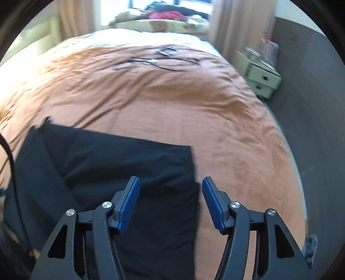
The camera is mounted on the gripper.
Query: What distance is the pants at column 107, row 163 from the camera at, in centimeters? Just the number.
Result: 22.2
Query: If I'm looking through this camera, how far away is point column 166, row 256, in centimeters? Just the number.
Result: 15.4
Query: Where along the depth axis is point column 233, row 52, counting from the camera, in centimeters? Just the number.
Result: 104.4
Query: Find the depth of point column 157, row 29. (Unit: centimeters) Just the number.
Result: 103.4
Query: What depth would a depth sensor at the camera report for point column 164, row 125, in centimeters? Just the number.
Result: 29.6
Query: Camera-wise, point column 82, row 185 or point column 217, row 149, which is closer?
Result: point column 82, row 185
